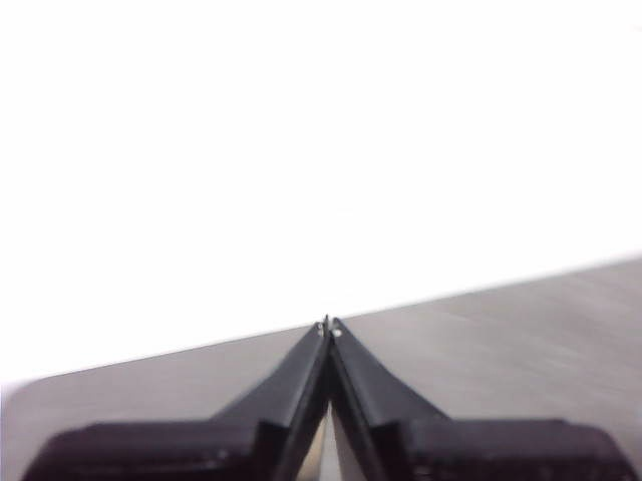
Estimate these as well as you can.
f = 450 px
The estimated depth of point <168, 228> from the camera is 699 millimeters.
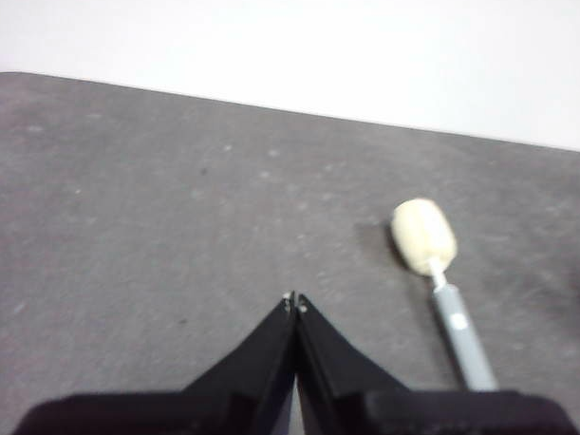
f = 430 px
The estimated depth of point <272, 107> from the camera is 749 millimeters.
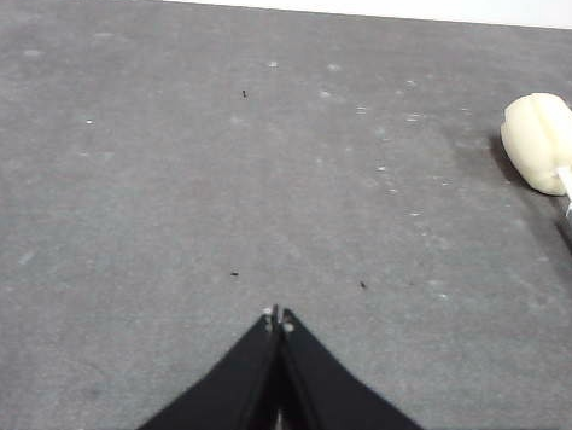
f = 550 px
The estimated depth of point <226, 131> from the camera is 437 millimeters.
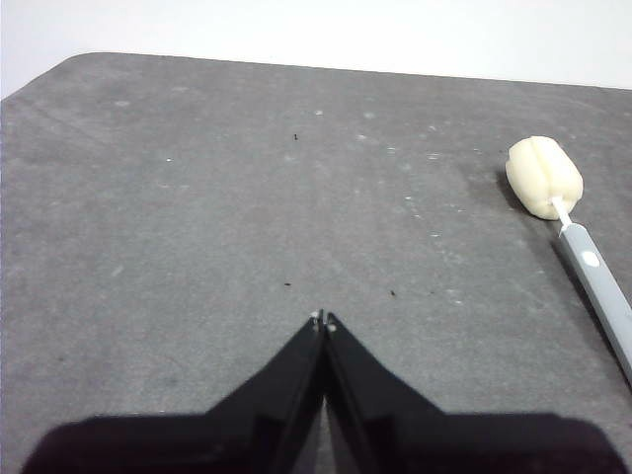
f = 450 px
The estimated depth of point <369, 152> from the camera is 481 millimeters.
